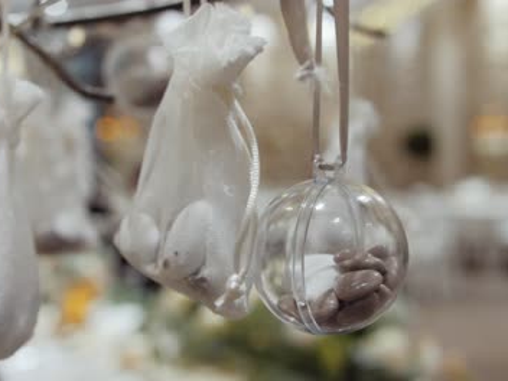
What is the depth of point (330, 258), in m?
0.338
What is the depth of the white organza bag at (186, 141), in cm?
36.2
